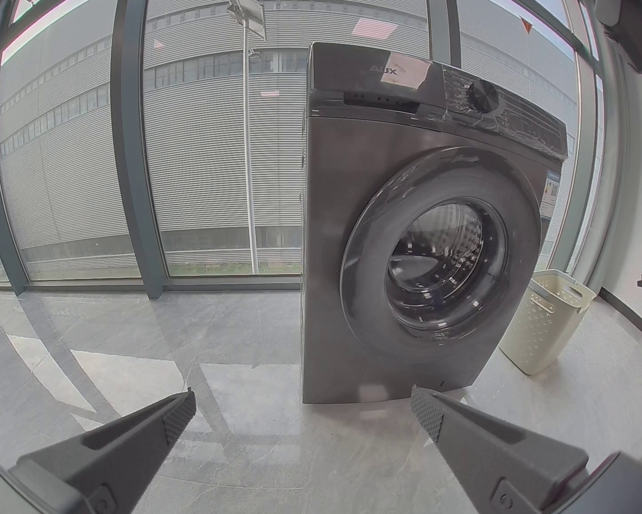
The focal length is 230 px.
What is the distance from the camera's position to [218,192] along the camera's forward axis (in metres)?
1.036

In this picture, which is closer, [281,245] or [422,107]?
[422,107]

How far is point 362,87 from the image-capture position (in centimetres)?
29.0

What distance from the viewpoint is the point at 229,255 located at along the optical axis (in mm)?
1167

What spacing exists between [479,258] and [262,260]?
0.990m

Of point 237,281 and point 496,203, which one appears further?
point 237,281

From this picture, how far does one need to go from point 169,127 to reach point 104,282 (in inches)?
40.17

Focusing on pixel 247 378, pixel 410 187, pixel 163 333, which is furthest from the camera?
pixel 163 333

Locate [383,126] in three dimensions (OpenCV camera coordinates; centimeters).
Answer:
(9.8, -20.0, 32.5)

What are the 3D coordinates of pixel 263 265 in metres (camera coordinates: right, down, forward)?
(-0.310, 0.046, 1.215)

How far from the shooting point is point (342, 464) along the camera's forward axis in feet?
1.436

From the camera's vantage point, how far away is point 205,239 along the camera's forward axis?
111.5cm

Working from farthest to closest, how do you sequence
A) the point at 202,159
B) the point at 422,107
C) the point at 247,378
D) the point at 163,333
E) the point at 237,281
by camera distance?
1. the point at 237,281
2. the point at 202,159
3. the point at 163,333
4. the point at 247,378
5. the point at 422,107

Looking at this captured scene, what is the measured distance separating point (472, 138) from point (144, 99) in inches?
51.74

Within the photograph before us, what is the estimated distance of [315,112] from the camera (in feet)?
1.018

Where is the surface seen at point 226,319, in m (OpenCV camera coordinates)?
(-0.420, 0.276, 0.946)

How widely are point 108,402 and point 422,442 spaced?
98.7 cm

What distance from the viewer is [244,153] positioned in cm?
98.5

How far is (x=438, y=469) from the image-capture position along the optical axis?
414 millimetres

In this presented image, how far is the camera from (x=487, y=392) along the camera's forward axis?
0.633 meters

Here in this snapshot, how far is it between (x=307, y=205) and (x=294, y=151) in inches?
30.24

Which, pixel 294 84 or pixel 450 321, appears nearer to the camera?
pixel 450 321

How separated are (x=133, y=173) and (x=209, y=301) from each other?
72.9cm
